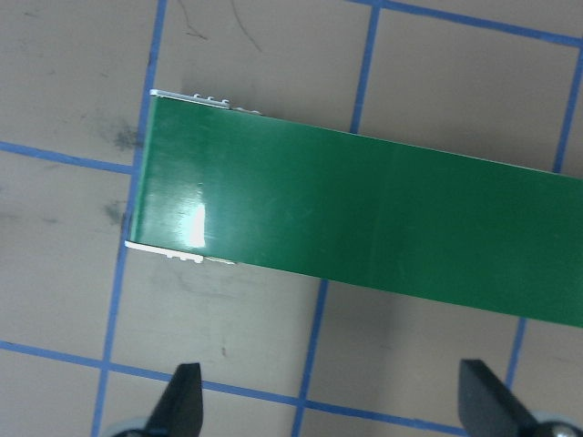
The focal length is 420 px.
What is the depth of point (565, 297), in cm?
43.1
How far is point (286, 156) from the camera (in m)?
0.423
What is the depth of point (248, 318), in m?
0.504
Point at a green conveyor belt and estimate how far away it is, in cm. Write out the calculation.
Location: (241, 187)
Edge pixels: (354, 283), (379, 140)
Span in pixels = √((379 − 354)² + (283 − 140)²) = 145 px
Real span ≈ 14.6 cm
Depth = focal length × real span / span in pixels = 420 × 14.6 / 145 = 42.3 cm
